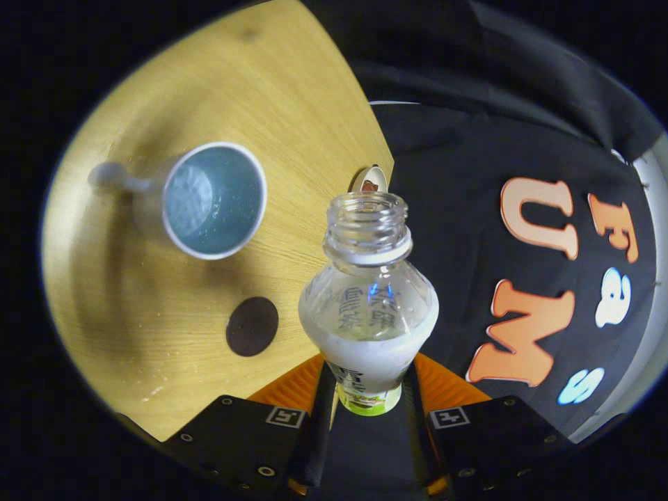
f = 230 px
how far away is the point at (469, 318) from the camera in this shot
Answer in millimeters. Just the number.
508
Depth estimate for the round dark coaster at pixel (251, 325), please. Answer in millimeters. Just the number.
324
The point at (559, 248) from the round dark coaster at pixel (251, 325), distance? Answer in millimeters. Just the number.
826
